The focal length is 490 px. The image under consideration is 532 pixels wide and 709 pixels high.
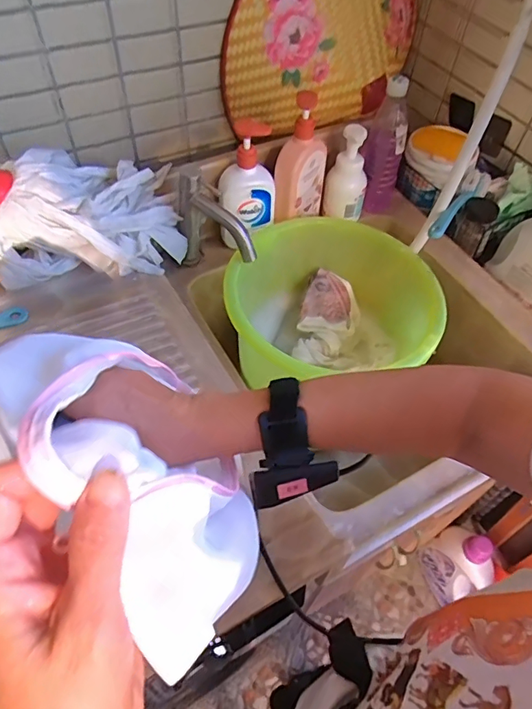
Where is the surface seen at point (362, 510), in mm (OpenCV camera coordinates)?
(119, 193, 591)

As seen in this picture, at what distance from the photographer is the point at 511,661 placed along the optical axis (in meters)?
0.238

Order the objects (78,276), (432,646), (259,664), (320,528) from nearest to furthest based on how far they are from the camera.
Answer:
(432,646) → (320,528) → (78,276) → (259,664)

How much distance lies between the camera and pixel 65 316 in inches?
26.54

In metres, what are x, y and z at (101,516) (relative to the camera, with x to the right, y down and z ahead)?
(-0.065, 0.064, 0.191)

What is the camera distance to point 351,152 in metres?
0.817

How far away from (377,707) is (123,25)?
2.855ft

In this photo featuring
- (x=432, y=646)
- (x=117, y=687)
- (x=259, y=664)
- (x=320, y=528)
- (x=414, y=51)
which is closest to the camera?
(x=117, y=687)

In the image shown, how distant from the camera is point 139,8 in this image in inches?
28.49

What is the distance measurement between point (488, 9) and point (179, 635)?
1055 millimetres

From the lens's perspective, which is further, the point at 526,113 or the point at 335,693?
the point at 526,113

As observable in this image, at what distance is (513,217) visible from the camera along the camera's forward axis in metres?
0.845

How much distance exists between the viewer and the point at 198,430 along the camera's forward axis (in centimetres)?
36.9

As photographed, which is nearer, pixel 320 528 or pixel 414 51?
pixel 320 528

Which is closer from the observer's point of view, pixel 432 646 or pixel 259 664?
pixel 432 646

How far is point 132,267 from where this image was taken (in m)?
0.728

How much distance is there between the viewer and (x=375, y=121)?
0.882 meters

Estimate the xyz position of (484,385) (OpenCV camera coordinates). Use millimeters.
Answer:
(155, 22, 340)

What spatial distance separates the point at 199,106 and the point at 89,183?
293mm

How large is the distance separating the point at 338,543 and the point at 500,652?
22.5 centimetres

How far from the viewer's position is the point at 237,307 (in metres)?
0.682

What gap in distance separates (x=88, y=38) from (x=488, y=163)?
72.1 cm

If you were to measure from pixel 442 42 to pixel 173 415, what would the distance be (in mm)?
973
